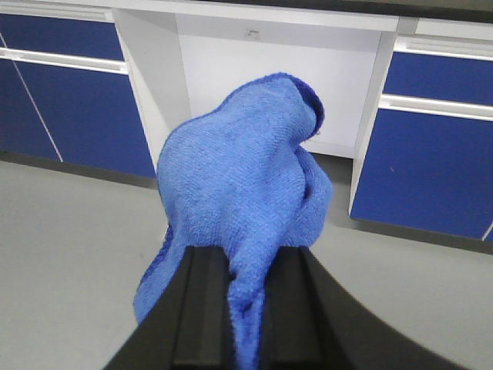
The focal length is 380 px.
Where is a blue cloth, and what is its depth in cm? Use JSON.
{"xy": [242, 189], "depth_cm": 12.9}
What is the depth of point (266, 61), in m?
1.345
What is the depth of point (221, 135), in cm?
14.5
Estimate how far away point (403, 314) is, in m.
1.092
